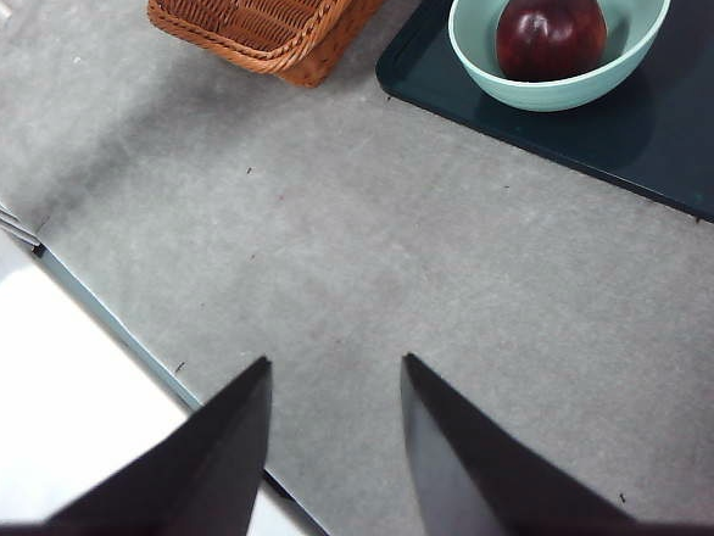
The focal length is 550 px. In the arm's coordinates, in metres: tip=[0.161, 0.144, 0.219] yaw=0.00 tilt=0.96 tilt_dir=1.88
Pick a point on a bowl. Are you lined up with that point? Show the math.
Bowl: at (472, 38)
Going straight down, the gripper lands at: (490, 480)
Offset right in the picture ≈ 0.032 m (measured in the arm's xy plane; from this camera angle, the point appears left of the landing spot)
Offset up in the picture ≈ 0.257 m
Picture right, in the arm's axes = (cos(yaw), sin(yaw)) = (cos(0.00), sin(0.00)) = (1.000, 0.000)
Picture up, in the arm's axes = (-sin(yaw), cos(yaw)) = (0.000, 1.000)
Move = offset right × picture right + offset up × picture up = 0.032 × (1.000, 0.000) + 0.257 × (0.000, 1.000) = (0.032, 0.257) m
New position = tip + move = (0.161, 0.144) + (0.032, 0.257) = (0.193, 0.401) m
Length of the move = √(0.032² + 0.257²) = 0.259 m
Lined up (within 0.02 m)? 0.259 ≥ 0.02, so no
